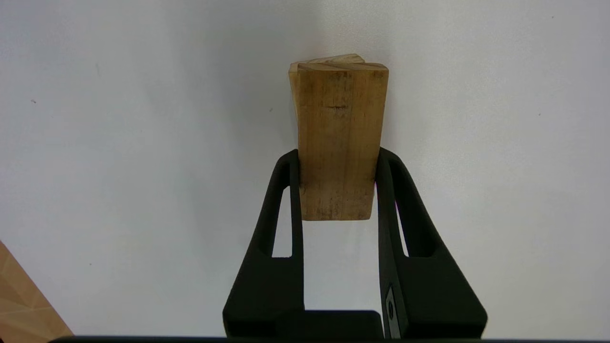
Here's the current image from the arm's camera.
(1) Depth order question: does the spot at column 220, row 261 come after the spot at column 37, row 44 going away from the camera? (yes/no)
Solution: yes
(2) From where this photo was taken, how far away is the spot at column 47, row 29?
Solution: 0.164 m
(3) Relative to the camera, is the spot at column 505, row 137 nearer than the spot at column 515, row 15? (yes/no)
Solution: no
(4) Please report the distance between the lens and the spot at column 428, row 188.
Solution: 0.216 m
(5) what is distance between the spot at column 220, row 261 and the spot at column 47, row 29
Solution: 0.174 m
